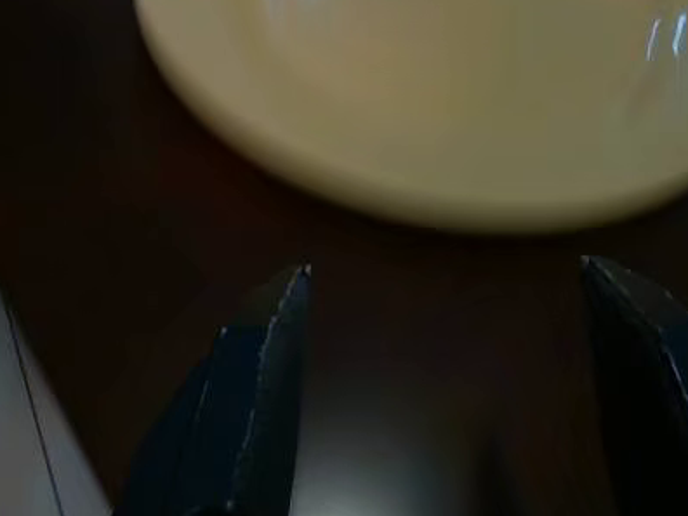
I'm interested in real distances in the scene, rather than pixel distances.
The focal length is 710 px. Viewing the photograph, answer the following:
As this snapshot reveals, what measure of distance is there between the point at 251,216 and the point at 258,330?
0.097m

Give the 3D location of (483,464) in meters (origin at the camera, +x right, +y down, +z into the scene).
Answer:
(0.029, 0.042, 0.147)

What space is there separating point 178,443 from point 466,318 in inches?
4.01

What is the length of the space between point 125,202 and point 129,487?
12.3 cm

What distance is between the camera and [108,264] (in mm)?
175

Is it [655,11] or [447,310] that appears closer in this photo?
[447,310]

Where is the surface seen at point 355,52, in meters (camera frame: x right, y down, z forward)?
(0.003, -0.061, 0.205)

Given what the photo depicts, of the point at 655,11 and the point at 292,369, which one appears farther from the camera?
the point at 655,11

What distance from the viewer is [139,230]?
0.590ft

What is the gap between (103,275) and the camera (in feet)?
0.571

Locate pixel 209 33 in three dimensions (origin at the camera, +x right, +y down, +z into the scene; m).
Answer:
(-0.038, -0.063, 0.196)

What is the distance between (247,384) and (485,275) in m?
0.103

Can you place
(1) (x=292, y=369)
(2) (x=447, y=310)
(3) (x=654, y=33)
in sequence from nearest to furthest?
1. (1) (x=292, y=369)
2. (2) (x=447, y=310)
3. (3) (x=654, y=33)

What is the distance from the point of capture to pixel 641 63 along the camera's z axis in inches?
8.47

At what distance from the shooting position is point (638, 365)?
0.083 metres

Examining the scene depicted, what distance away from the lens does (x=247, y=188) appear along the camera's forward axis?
18.5 centimetres

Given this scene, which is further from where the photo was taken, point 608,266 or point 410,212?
point 410,212

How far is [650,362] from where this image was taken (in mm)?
80

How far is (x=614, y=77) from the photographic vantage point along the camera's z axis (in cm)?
21.0

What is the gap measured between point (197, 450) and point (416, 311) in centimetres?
9.8

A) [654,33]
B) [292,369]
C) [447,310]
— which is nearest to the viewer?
[292,369]

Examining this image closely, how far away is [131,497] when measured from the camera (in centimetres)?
7.1

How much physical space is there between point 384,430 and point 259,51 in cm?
11.1
